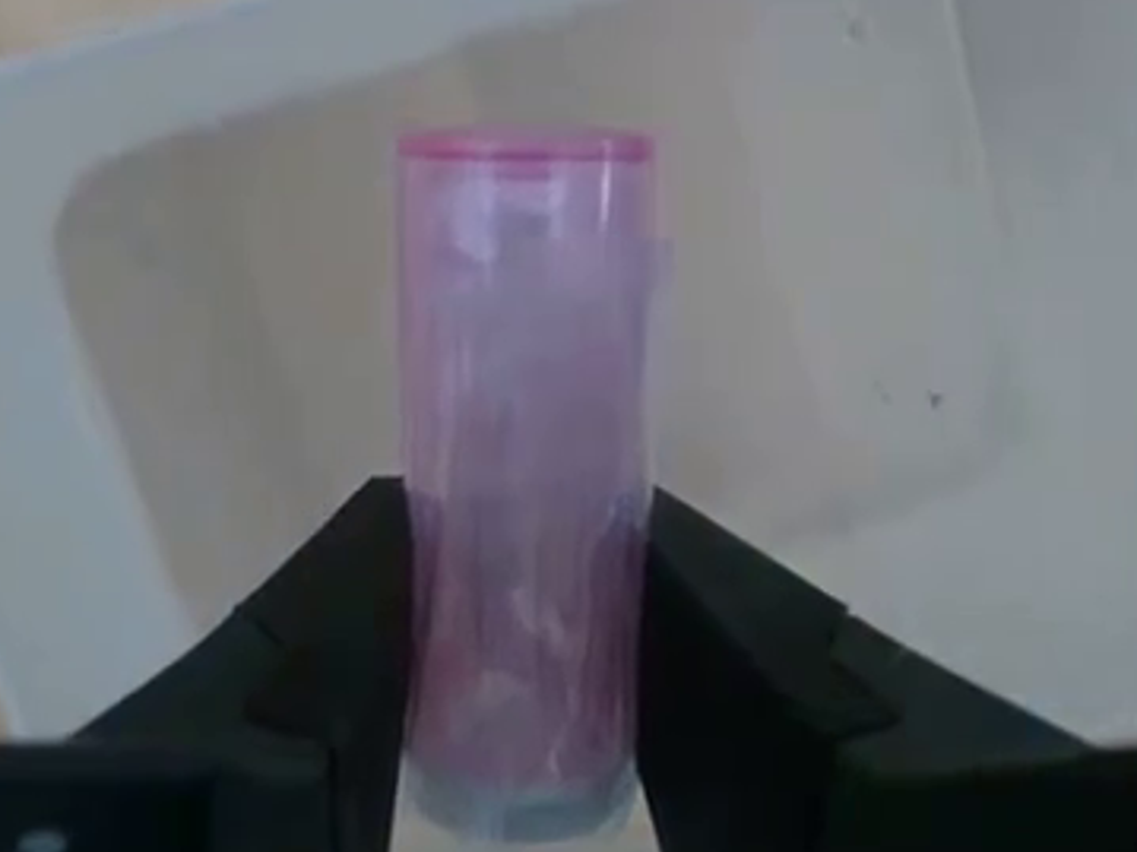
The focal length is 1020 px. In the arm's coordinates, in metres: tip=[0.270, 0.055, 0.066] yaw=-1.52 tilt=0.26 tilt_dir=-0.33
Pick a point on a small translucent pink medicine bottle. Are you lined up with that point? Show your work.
Small translucent pink medicine bottle: at (517, 384)
Spot straight below the gripper: (519, 524)
Error right in the image ≈ -0.004 m
Error up in the image ≈ 0.018 m
Image right, in the arm's axes = (cos(yaw), sin(yaw)) = (cos(-1.52), sin(-1.52)) = (0.051, -0.999)
Image up, in the arm's axes = (-sin(yaw), cos(yaw)) = (0.999, 0.051)
Move = error right × image right + error up × image up = -0.004 × (0.051, -0.999) + 0.018 × (0.999, 0.051) = (0.018, 0.005) m
Target = tip + move = (0.270, 0.055) + (0.018, 0.005) = (0.288, 0.060) m
Length of the move = √(0.018² + 0.005²) = 0.019 m
Lined up (within 0.02 m)? 0.019 < 0.02, so yes
